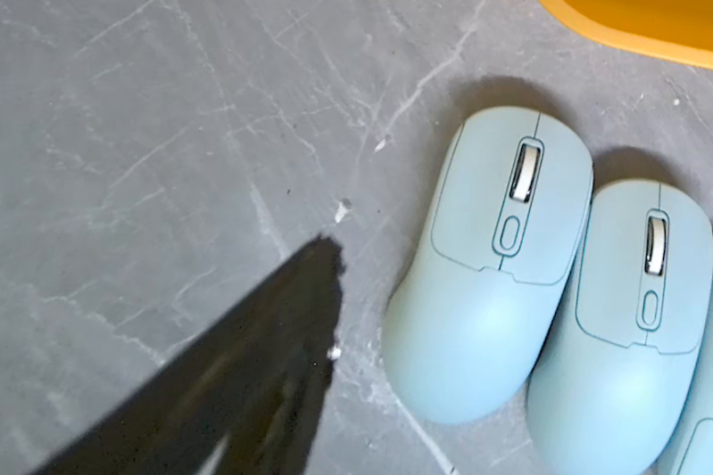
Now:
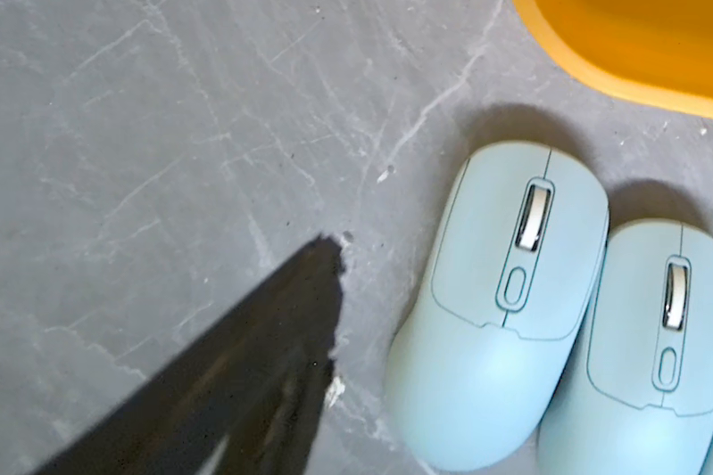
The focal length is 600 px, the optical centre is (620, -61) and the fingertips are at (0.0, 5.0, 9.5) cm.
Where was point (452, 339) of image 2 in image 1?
[450, 286]
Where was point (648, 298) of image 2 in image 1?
[631, 246]
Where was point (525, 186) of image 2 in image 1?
[517, 144]
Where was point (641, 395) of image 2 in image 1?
[626, 334]
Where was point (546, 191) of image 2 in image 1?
[536, 149]
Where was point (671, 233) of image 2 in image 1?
[651, 191]
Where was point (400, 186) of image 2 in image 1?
[396, 155]
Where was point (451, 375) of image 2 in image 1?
[448, 323]
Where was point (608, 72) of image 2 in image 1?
[600, 24]
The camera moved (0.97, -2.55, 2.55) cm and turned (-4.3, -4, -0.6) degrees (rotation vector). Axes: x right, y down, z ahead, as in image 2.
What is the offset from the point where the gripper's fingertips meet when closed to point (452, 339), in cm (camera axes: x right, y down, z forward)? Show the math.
In image 1: (450, 286)
Lens distortion: small
Corrected for the turn = (450, 286) rotated by (4.3, 4, 0.6) degrees = (497, 222)
Shift in y = 222 - 339 = -117 px
Pixels from centre = 222 - (-61) = 283 px
Depth = (focal length · move down - pixels from centre · move ahead) / shift = (600 · (-2.55) - 283 · 2.55) / (-117) = (-1530 - 721.65) / (-117) = -2251.65 / (-117) = 19.2 cm
Right of the camera ≈ -5.4 cm
Down from the camera ≈ 12.0 cm
Offset = (right, down, depth) - fingertips = (-5.4, 12.0, 19.2) - (0.0, 5.0, 9.5) = (-5.4, 7.0, 9.7) cm
If I closed now, would that point be between the fingertips? no
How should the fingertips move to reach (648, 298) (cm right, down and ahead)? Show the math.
In image 1: (631, 246)
Lens distortion: small
Corrected for the turn = (631, 246) rotated by (4.3, 4, 0.6) degrees = (669, 192)
Shift in y = 192 - 298 = -106 px
Pixels from centre = 192 - (-61) = 253 px
Depth = (focal length · move down - pixels from centre · move ahead) / shift = (600 · (-2.55) - 253 · 2.55) / (-106) = (-1530 - 645.15) / (-106) = -2175.15 / (-106) = 20.5 cm
Right of the camera ≈ 1.0 cm
Down from the camera ≈ 11.5 cm
Offset = (right, down, depth) - fingertips = (1.0, 11.5, 20.5) - (0.0, 5.0, 9.5) = (1.0, 6.5, 11.0) cm
If I closed now, would that point be between the fingertips? no
